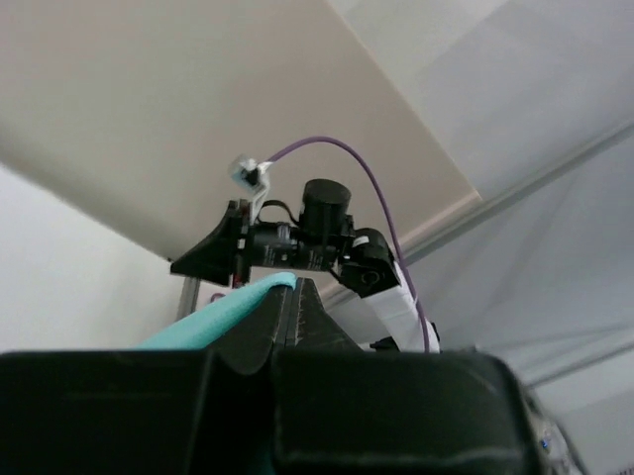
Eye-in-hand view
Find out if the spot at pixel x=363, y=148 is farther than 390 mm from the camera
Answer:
yes
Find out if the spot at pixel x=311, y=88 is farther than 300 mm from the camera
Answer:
yes
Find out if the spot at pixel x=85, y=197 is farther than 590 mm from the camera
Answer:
yes
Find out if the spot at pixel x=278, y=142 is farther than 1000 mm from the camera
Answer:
no
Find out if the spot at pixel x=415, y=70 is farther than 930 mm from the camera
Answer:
no
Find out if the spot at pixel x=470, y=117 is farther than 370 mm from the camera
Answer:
yes
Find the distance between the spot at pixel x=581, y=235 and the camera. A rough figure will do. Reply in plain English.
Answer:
Its depth is about 1063 mm.
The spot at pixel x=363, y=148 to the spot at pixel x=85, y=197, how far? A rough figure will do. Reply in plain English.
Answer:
Straight line: 540 mm.
